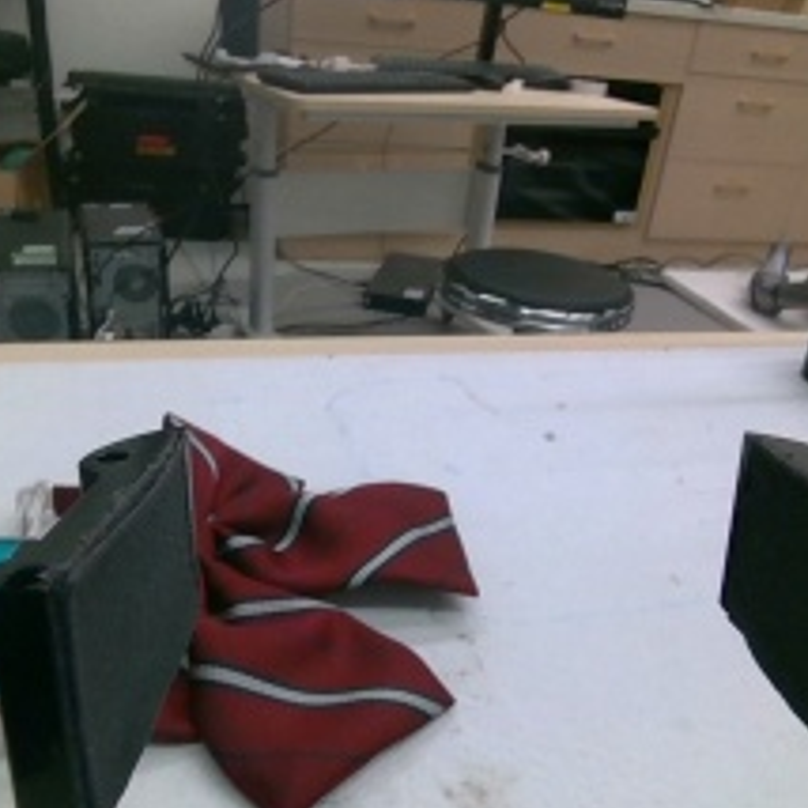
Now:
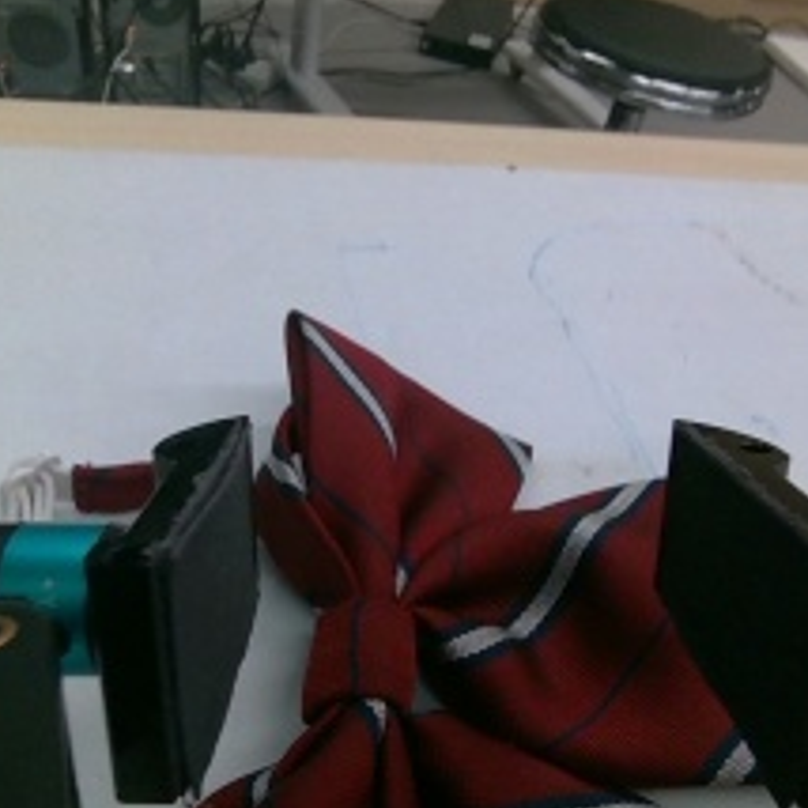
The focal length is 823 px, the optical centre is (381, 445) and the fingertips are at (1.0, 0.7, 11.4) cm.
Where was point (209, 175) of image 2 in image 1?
[140, 374]
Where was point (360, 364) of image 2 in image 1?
[205, 439]
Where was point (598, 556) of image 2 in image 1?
[316, 512]
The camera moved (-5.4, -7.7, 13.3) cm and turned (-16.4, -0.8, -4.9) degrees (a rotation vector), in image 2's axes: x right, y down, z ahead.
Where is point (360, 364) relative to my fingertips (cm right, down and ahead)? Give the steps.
Same point in image 1: (205, 439)
Lens distortion: small
With the camera's turn undone = (205, 439) rotated by (16.4, 0.8, 4.9) degrees = (221, 181)
Shift in y = 181 - 364 = -183 px
Pixels from centre = 181 - 445 = -264 px
Depth = (focal length · move down - pixels from centre · move ahead) / shift = (823 · (-7.7) - (-264) · 13.3) / (-183) = (-6337.1 - (-3511.2)) / (-183) = -2825.9 / (-183) = 15.4 cm
Right of the camera = (x - centre x) · depth / focal length = (360 - 381) · 15.4 / 823 = -0.4 cm
Down from the camera = (y - centre y) · depth / focal length = (364 - 445) · 15.4 / 823 = -1.5 cm
From the fingertips = (right, down, depth) - fingertips = (-0.4, -1.5, 15.4) - (1.0, 0.7, 11.4) = (-1.4, -2.2, 4.0) cm
Would the fingertips close on that exact spot? no
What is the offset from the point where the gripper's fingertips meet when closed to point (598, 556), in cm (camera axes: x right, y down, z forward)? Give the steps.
Same point in image 1: (316, 512)
Lens distortion: small
With the camera's turn undone = (316, 512) rotated by (16.4, 0.8, 4.9) degrees = (331, 269)
Shift in y = 269 - 556 = -287 px
Pixels from centre = 269 - 445 = -176 px
Depth = (focal length · move down - pixels from centre · move ahead) / shift = (823 · (-7.7) - (-176) · 13.3) / (-287) = (-6337.1 - (-2340.8)) / (-287) = -3996.3 / (-287) = 13.9 cm
Right of the camera = (x - centre x) · depth / focal length = (598 - 381) · 13.9 / 823 = 3.7 cm
Down from the camera = (y - centre y) · depth / focal length = (556 - 445) · 13.9 / 823 = 1.9 cm
From the fingertips = (right, down, depth) - fingertips = (3.7, 1.9, 13.9) - (1.0, 0.7, 11.4) = (2.7, 1.2, 2.5) cm
Would the fingertips close on that exact spot? no
